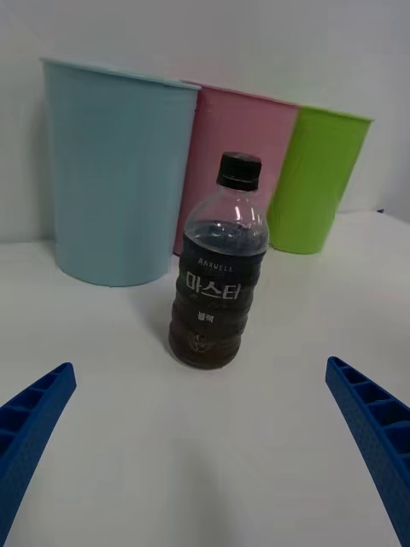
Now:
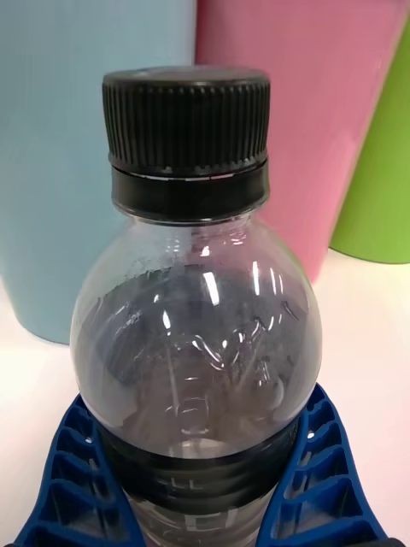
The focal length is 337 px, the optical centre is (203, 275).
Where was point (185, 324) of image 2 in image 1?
[220, 221]
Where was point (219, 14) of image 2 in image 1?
[205, 102]
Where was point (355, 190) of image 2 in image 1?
[276, 204]
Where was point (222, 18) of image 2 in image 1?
[207, 104]
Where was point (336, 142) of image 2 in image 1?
[265, 172]
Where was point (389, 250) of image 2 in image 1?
[298, 244]
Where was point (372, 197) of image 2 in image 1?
[287, 209]
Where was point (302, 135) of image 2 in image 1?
hidden
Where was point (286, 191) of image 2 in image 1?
hidden
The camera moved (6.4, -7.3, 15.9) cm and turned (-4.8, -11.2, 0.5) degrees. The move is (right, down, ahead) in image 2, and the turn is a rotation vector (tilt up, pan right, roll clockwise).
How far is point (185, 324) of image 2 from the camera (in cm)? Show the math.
Same point in image 1: (220, 221)
Lens distortion: small
Without the rotation = (220, 221) rotated by (4.8, 11.2, -0.5) degrees = (288, 189)
Parallax in y = 189 - 324 = -135 px
Pixels from centre = 189 - 275 = -86 px
Depth = (focal length * move down - pixels from centre * move ahead) / parallax = (337 * (-7.3) - (-86) * 15.9) / (-135) = (-2460.1 - (-1367.4)) / (-135) = -1092.7 / (-135) = 8.1 cm
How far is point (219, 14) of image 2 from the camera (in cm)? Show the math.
Same point in image 1: (205, 102)
Lens distortion: small
Without the rotation = (205, 102) rotated by (4.8, 11.2, -0.5) degrees = (272, 60)
Parallax in x = 272 - 219 = 53 px
Pixels from centre = 272 - 203 = 69 px
Depth = (focal length * move right - pixels from centre * move ahead) / parallax = (337 * 6.4 - 69 * 15.9) / 53 = (2156.8 - 1097.1) / 53 = 1059.7 / 53 = 20.0 cm
